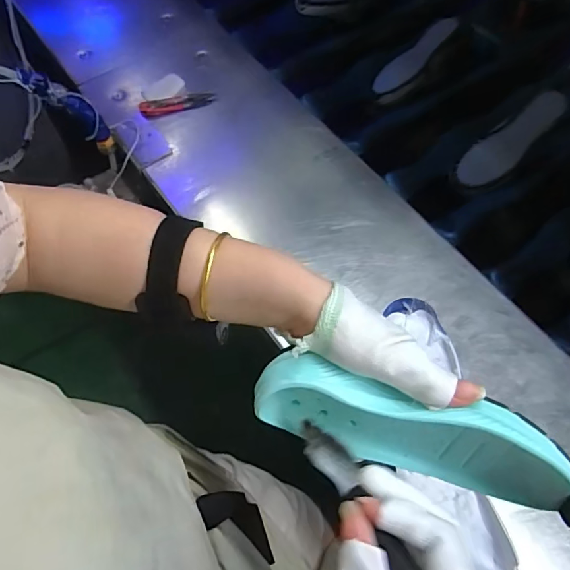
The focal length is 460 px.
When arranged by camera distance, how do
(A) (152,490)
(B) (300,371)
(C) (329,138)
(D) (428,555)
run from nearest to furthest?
1. (D) (428,555)
2. (A) (152,490)
3. (B) (300,371)
4. (C) (329,138)

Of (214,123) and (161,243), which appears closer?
(161,243)

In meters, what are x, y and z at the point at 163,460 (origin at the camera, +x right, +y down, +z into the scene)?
(-0.074, 0.107, 0.286)

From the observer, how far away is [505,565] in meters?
0.368

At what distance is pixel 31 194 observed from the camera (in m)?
0.314

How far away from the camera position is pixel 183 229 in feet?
1.020

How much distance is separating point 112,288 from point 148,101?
16.91 inches

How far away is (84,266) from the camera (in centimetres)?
30.3

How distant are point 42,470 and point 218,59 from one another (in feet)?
2.115

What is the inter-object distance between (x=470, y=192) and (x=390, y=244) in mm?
185

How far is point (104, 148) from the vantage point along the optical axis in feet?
2.045

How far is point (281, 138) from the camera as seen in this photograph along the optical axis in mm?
618

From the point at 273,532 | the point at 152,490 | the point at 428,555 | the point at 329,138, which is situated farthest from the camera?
the point at 329,138

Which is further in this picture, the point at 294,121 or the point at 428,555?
the point at 294,121

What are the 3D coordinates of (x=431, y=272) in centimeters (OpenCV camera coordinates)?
(16.5, -1.5, 52.1)

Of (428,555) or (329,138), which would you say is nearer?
(428,555)

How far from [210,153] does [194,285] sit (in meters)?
0.360

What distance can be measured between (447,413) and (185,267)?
0.601 feet

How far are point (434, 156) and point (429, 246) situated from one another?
0.195m

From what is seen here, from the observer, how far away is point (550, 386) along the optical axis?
1.510 ft

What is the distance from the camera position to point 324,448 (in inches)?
11.36

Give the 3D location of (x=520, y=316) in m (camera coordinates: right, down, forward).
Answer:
(0.254, 0.034, 0.496)

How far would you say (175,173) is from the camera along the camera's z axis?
603 millimetres
